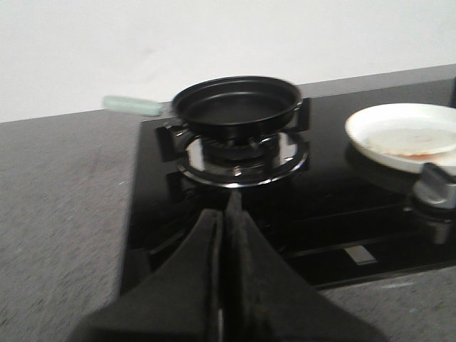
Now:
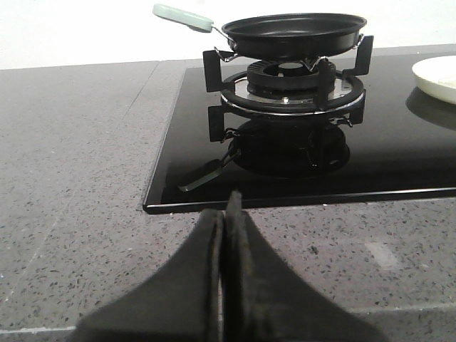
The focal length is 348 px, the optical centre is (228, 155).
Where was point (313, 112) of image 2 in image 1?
[263, 182]
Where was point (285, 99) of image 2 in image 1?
[236, 168]
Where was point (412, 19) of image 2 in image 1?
[347, 54]
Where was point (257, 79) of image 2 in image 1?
[209, 149]
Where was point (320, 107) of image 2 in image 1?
[268, 176]
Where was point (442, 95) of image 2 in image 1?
[372, 156]
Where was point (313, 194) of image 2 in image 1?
hidden
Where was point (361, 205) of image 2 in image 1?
hidden
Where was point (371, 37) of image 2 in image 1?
[309, 99]
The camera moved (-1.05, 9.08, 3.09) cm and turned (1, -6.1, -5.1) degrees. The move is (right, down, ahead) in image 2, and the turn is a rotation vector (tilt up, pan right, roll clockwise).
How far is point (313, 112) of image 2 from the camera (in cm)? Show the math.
In image 1: (263, 182)
Lens distortion: small
Without the rotation = (263, 182) rotated by (-1, 6.1, 5.1) degrees = (298, 193)
Disparity in y = 193 - 112 = 81 px
Pixels from centre = 193 - 155 = 38 px
Depth = (focal length * move down - pixels from centre * move ahead) / disparity = (348 * 9.08 - 38 * 3.09) / 81 = (3159.84 - 117.42) / 81 = 3042.42 / 81 = 37.6 cm
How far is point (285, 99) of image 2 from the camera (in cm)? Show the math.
In image 1: (236, 168)
Lens distortion: small
Without the rotation = (236, 168) rotated by (-1, 6.1, 5.1) degrees = (272, 177)
Disparity in y = 177 - 99 = 78 px
Pixels from centre = 177 - 155 = 22 px
Depth = (focal length * move down - pixels from centre * move ahead) / disparity = (348 * 9.08 - 22 * 3.09) / 78 = (3159.84 - 67.98) / 78 = 3091.86 / 78 = 39.6 cm
